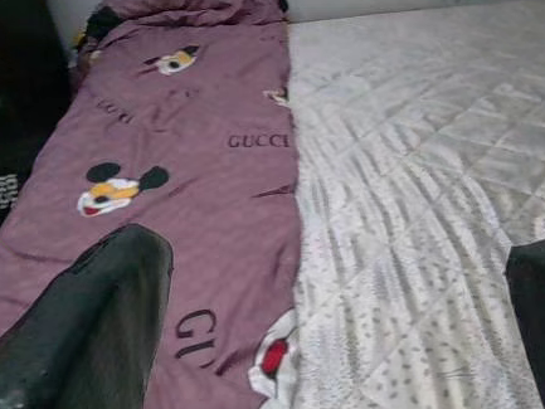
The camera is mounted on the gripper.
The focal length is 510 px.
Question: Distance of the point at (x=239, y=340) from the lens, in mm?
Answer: I'd estimate 501 millimetres.

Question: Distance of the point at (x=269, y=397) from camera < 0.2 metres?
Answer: No

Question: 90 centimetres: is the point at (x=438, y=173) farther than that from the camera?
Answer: No

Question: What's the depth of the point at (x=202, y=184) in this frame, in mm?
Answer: I'd estimate 767 millimetres.

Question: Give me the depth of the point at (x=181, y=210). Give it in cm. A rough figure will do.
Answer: Roughly 72 centimetres.

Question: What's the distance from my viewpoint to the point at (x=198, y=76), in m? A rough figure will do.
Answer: Maybe 1.07 metres.

